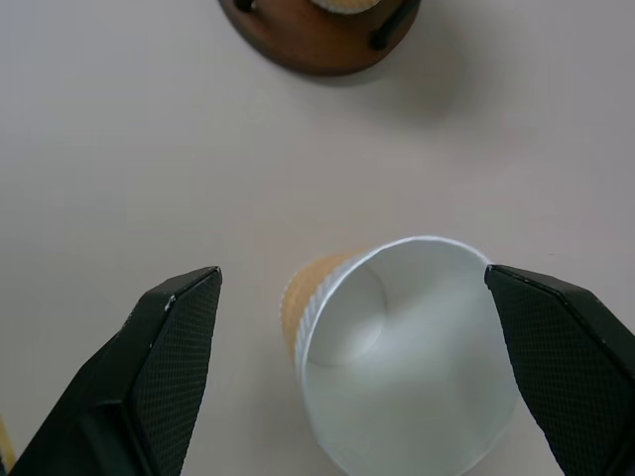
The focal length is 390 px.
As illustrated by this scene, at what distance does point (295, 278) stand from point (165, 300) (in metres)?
0.124

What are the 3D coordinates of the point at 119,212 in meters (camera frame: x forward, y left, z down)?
(0.175, 0.086, -0.011)

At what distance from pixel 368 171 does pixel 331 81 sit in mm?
50

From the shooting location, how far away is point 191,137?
18.4cm

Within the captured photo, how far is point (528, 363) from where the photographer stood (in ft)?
0.277

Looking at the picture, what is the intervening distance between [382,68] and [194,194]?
0.392ft

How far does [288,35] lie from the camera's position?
0.186 meters

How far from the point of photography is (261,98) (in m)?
0.193

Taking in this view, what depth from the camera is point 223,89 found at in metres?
0.188

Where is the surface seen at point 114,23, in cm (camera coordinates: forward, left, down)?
(17.3, 8.8, -9.6)

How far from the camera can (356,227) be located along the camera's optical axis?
20.9cm

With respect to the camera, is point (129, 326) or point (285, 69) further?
point (285, 69)

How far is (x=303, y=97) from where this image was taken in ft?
0.654

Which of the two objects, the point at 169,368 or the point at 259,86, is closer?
the point at 169,368

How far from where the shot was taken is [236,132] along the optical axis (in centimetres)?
19.0

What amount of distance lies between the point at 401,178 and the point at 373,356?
0.096 m

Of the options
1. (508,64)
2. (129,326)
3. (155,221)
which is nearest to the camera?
(129,326)

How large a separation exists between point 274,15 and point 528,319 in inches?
6.72

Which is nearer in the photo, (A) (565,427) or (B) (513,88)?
(A) (565,427)

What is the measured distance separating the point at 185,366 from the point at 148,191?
124mm

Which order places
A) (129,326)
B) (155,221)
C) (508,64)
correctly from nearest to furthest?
(129,326) → (155,221) → (508,64)

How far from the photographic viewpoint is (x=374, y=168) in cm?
21.0

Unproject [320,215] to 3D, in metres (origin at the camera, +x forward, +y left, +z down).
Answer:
(0.203, -0.005, -0.011)
